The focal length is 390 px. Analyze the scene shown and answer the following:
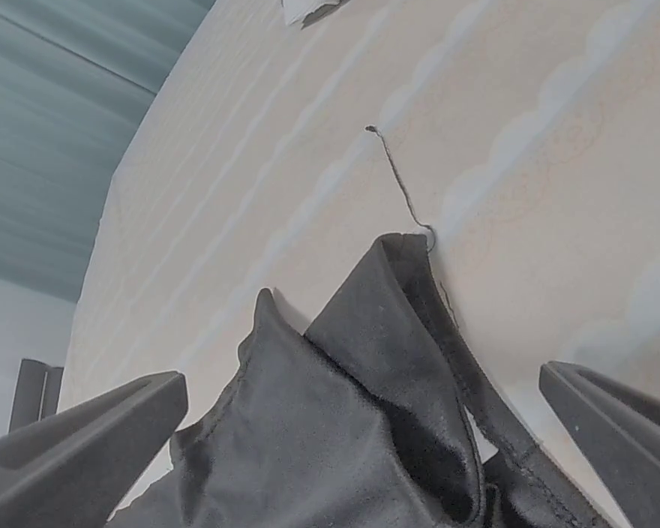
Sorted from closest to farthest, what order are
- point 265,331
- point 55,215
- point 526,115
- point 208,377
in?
point 526,115, point 265,331, point 208,377, point 55,215

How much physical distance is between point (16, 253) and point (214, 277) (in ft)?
7.90

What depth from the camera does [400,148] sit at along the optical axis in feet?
0.61

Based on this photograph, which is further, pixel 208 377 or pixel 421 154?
pixel 208 377

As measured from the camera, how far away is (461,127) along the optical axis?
157 millimetres

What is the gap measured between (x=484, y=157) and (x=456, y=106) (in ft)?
0.11

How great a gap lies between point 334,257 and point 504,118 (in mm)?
107

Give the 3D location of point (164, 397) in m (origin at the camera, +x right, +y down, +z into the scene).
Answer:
(-0.040, 0.033, 0.091)

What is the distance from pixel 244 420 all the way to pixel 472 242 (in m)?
0.16

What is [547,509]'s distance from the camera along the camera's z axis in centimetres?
9.6

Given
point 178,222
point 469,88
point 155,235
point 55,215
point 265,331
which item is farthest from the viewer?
point 55,215

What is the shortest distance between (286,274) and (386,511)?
136 mm

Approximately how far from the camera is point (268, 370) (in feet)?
0.71

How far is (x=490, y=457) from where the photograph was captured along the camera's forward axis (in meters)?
0.11

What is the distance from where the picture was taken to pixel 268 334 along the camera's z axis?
8.84 inches

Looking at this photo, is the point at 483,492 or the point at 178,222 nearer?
the point at 483,492

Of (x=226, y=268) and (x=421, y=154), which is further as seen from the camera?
(x=226, y=268)

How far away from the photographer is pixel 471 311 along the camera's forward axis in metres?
0.14

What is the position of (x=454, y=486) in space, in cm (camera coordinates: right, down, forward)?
(3.8, 7.1, 11.5)

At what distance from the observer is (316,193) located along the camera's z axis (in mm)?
231

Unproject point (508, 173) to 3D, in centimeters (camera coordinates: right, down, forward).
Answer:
(6.7, -3.2, 13.5)

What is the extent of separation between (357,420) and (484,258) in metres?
0.08

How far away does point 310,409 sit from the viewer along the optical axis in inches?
7.27
